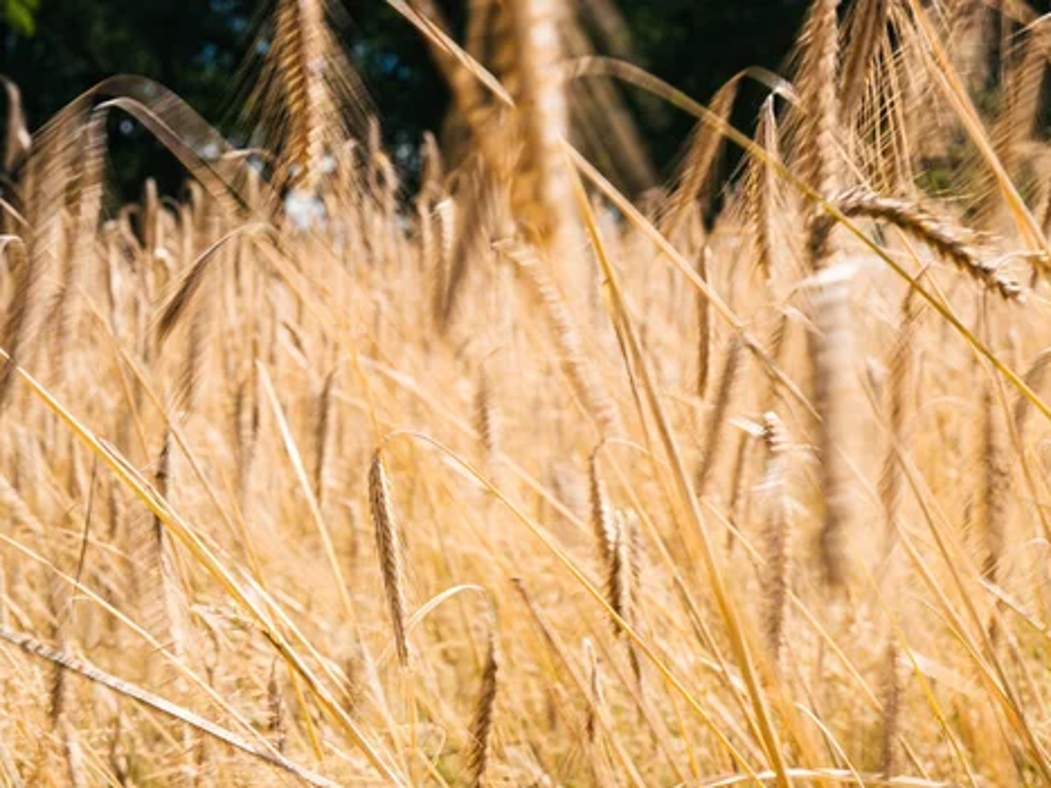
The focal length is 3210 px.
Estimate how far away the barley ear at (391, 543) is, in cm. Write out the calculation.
Edges: (373, 454), (407, 663)
Actual span ≈ 10.2 cm
Span in pixels = √((407 - 373)² + (663 - 454)²) = 212 px
Depth = focal length · actual span / span in pixels = 3210 · 10.2 / 212 = 154.4 cm
